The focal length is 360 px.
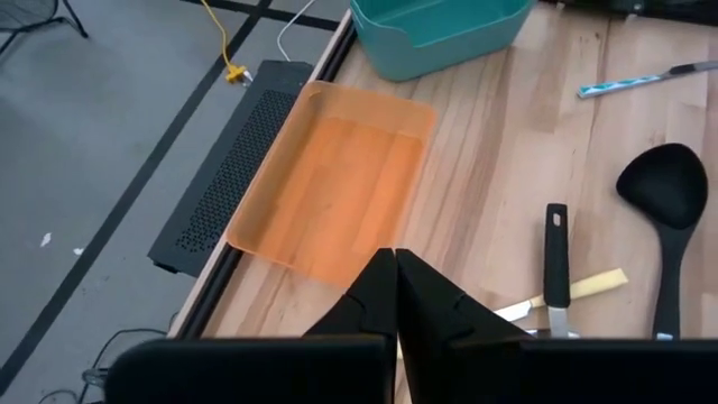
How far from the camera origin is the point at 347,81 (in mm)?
585

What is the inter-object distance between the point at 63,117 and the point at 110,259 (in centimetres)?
89.1

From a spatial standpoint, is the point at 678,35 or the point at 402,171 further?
the point at 678,35

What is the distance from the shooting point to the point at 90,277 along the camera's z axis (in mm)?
1409

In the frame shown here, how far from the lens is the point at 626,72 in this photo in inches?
21.22

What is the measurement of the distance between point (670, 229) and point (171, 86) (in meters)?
2.001

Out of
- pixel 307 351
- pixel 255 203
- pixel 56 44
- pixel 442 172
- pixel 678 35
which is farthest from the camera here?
pixel 56 44

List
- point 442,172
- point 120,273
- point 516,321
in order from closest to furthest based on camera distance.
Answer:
point 516,321 < point 442,172 < point 120,273

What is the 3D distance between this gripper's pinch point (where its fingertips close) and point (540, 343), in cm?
7.4

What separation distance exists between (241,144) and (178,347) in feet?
2.540

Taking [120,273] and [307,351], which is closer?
[307,351]

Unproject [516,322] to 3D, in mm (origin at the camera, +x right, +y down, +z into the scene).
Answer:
(176, 133, 410)

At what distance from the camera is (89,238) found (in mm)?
1484

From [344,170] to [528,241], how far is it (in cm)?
25.9

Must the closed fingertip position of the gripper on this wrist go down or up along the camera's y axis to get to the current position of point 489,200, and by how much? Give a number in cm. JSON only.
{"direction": "up", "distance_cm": 2.6}

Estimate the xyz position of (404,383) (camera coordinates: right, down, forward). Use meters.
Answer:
(0.046, 0.194, 0.395)

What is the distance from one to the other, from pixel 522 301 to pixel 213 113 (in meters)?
1.640

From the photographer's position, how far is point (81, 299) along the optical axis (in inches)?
54.21

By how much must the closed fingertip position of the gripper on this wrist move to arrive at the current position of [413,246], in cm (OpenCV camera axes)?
(5.5, 3.3, 35.0)

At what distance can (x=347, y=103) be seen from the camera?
20.66 inches

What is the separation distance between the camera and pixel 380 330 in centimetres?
6.1

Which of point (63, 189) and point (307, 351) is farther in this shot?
point (63, 189)

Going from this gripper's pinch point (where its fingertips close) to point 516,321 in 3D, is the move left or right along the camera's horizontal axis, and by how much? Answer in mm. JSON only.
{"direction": "right", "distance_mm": 166}

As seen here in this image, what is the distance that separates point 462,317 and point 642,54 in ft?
2.243

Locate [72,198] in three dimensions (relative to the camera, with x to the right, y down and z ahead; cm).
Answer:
(-127.1, -3.2, 157.7)

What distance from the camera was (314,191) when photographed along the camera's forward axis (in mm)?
506

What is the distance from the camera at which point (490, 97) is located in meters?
0.545
